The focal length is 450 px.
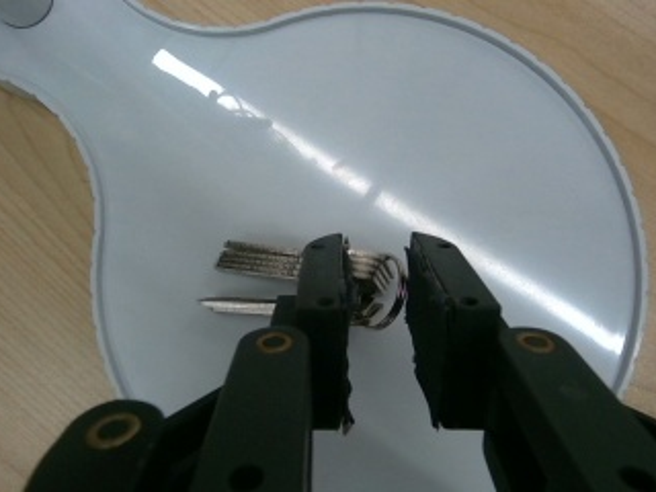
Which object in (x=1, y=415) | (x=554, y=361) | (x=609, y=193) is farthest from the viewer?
(x=1, y=415)

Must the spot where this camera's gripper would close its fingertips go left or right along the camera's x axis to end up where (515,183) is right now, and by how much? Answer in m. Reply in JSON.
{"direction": "right", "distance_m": 0.046}

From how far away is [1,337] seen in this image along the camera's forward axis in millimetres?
156

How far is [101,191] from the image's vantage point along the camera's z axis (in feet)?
0.469

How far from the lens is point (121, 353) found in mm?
140

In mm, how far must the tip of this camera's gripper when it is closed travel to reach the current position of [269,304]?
41

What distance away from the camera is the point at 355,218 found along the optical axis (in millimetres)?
140

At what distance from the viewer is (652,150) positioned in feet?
0.469

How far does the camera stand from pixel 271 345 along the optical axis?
0.073 metres

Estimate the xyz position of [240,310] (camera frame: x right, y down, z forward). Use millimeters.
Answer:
(-27, 20, 139)

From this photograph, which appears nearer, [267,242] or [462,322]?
[462,322]

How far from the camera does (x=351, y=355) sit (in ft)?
0.449

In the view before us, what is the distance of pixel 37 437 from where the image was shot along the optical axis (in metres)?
0.153

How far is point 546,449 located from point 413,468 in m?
0.088

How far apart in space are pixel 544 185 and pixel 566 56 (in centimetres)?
4.8

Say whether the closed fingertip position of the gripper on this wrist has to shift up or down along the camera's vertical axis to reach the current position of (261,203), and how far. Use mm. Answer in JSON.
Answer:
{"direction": "up", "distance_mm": 22}

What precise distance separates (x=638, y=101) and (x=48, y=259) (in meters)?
0.208

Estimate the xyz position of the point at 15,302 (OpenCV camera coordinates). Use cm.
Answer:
(-10.9, 2.0, 15.7)

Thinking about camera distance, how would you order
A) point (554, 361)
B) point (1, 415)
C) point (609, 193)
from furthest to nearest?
point (1, 415) > point (609, 193) > point (554, 361)

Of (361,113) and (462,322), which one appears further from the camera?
(361,113)

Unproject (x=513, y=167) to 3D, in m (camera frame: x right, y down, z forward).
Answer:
(0.057, -0.024, 0.136)

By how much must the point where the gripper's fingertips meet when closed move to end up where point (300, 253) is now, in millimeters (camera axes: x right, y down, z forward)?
(-20, -6, 28)

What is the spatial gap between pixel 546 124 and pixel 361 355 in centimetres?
9.1

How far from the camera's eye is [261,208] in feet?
0.465

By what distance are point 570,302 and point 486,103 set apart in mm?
66

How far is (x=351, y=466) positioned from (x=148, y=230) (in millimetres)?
96

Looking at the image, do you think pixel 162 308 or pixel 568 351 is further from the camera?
pixel 162 308
